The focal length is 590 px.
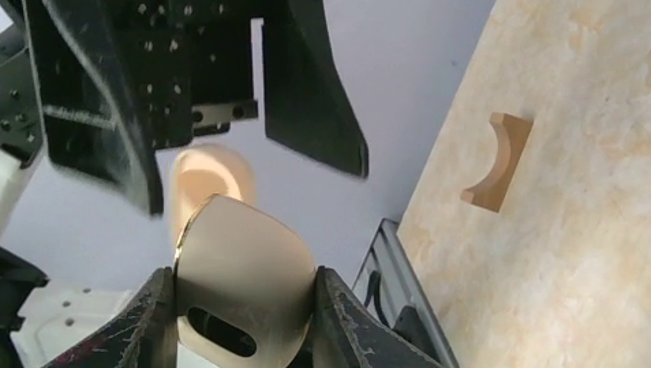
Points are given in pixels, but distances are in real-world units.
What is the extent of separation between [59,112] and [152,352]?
14.5 centimetres

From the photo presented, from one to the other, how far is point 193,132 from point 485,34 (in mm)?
462

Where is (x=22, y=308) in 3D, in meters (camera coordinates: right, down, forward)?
(-0.245, 0.101, 0.453)

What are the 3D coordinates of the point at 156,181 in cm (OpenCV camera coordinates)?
(-4.9, -0.1, 16.8)

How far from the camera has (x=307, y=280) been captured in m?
0.131

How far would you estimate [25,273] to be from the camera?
1.545 feet

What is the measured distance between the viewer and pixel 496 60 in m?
0.592

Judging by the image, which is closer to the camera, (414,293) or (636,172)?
(636,172)

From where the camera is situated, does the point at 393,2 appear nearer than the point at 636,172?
No

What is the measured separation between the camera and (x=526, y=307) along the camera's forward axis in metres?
0.399

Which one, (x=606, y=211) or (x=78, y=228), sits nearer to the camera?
(x=606, y=211)

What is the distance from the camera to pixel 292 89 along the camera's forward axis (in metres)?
0.234

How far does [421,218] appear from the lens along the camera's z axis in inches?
25.53

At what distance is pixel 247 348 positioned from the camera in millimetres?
133

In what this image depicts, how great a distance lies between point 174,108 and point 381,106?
510 millimetres

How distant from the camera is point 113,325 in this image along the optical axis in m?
0.100

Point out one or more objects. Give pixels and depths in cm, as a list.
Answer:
- table (646, 32): 37.5 cm

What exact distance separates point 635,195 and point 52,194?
0.648 metres
